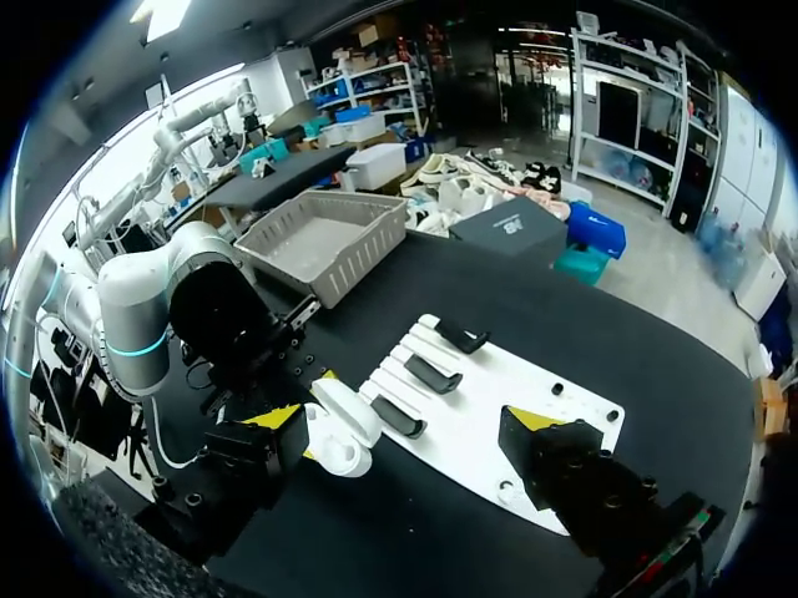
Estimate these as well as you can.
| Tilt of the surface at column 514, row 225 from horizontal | 6 degrees |
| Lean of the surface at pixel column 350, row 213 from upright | 7 degrees |
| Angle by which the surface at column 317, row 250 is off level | 1 degree |
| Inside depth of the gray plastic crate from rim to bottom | 8.0 centimeters |
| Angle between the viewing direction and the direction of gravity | 44 degrees |
